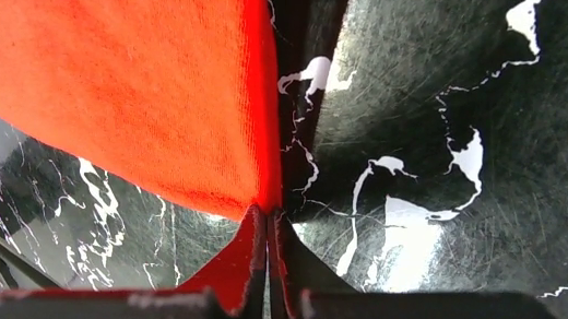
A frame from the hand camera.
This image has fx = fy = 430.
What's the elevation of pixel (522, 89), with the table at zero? It's 0 mm up.
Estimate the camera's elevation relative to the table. It's 92 mm up.
